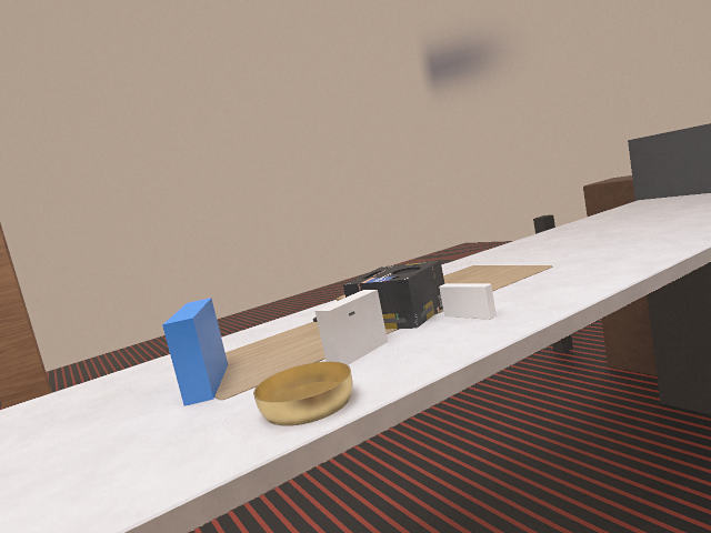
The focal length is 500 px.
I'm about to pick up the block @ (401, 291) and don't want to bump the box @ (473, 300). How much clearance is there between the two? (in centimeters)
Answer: 2.0 centimetres
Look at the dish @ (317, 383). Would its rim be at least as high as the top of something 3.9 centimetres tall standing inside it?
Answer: Nope
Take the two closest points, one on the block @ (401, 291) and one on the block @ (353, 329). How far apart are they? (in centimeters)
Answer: 4.9 centimetres
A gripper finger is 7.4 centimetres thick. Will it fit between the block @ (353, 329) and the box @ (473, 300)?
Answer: Yep
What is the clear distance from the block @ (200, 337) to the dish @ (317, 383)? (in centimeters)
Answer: 9.0 centimetres
